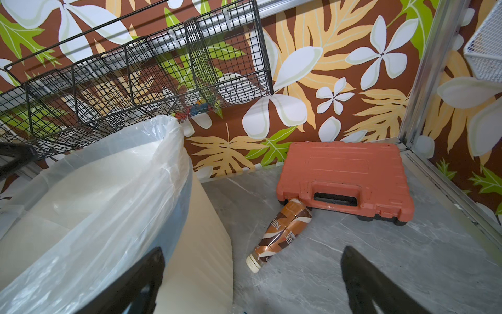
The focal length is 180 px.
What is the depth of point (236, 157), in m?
0.588
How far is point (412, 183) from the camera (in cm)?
41.0
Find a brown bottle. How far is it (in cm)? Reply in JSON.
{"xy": [282, 231], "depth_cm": 35.8}
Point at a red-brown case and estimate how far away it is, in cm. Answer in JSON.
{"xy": [345, 177], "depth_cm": 40.2}
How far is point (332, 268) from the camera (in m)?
0.337
